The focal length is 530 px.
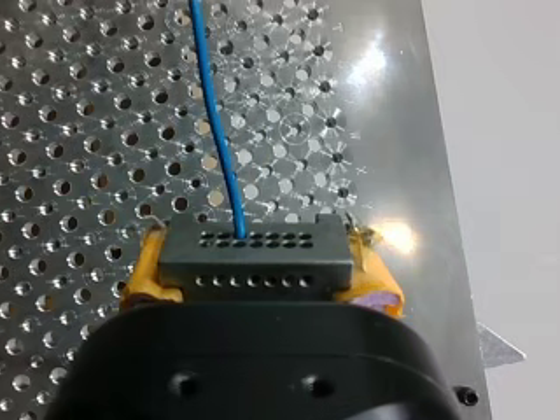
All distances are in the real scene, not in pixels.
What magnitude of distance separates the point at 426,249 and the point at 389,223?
2.7 centimetres

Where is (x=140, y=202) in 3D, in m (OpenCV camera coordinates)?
(-0.080, -0.005, 0.300)

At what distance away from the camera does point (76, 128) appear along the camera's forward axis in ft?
0.957

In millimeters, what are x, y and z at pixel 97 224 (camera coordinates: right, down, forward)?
(-104, 8, 296)

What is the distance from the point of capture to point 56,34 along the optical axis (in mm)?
297

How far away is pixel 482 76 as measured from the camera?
338 mm

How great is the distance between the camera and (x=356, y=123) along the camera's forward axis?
0.312 m

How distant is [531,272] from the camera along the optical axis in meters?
0.339

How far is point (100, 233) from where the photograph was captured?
0.297 meters

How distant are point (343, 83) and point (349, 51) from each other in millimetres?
19

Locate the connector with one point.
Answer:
(252, 263)

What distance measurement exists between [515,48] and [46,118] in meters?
0.286

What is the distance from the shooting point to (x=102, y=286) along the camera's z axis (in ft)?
0.978

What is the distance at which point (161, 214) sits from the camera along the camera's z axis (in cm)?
30.2

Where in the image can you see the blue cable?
[214,112]

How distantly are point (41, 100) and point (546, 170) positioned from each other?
0.307 m
